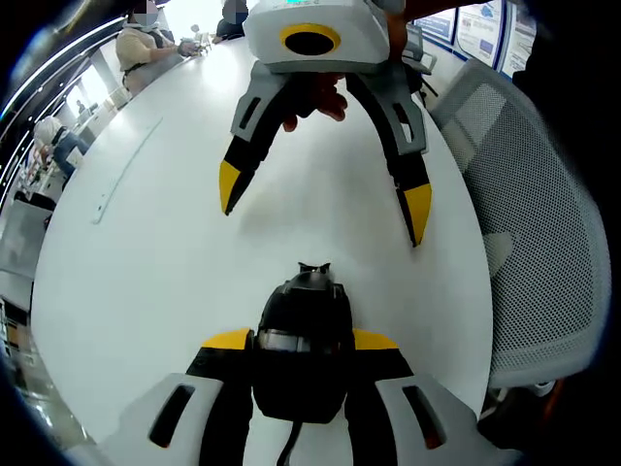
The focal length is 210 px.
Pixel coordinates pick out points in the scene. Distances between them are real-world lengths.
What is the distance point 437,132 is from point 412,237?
247 mm

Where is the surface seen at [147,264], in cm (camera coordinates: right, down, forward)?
(-19.0, 3.2, 19.0)

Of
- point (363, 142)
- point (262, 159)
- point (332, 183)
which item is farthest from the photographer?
point (363, 142)

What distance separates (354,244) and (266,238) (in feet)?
0.273

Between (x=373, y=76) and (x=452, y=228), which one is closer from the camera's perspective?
(x=373, y=76)

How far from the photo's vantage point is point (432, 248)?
17.7 cm

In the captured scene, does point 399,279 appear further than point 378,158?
No

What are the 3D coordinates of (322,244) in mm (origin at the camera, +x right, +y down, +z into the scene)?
(15, 5, 187)

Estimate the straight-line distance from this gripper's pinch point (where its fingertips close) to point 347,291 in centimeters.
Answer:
6.2

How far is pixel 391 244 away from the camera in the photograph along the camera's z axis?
182mm

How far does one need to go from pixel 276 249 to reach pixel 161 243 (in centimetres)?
14.5

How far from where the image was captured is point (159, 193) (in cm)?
23.6

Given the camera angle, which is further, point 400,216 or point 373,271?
point 400,216

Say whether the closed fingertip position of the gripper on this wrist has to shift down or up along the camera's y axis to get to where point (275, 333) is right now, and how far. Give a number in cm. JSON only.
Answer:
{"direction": "up", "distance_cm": 2.0}

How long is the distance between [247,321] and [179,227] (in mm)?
138

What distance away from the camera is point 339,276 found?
0.569 ft

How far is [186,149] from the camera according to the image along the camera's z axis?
27.4 cm

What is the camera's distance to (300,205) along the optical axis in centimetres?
20.7

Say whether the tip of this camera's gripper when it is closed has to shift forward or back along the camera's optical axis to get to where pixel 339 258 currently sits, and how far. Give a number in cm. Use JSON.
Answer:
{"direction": "forward", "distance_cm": 6.5}

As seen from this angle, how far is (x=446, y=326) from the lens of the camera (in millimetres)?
144

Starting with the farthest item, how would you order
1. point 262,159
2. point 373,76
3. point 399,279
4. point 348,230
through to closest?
1. point 348,230
2. point 399,279
3. point 262,159
4. point 373,76

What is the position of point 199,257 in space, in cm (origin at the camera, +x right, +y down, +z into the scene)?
(-11.0, 2.0, 19.0)

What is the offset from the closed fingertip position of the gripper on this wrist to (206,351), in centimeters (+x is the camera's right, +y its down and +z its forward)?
(-5.1, -0.5, -3.8)

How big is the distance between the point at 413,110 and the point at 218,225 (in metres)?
0.202

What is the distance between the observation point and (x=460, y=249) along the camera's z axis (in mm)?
173

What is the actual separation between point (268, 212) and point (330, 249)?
2.91 inches

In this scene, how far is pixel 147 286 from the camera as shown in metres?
0.178
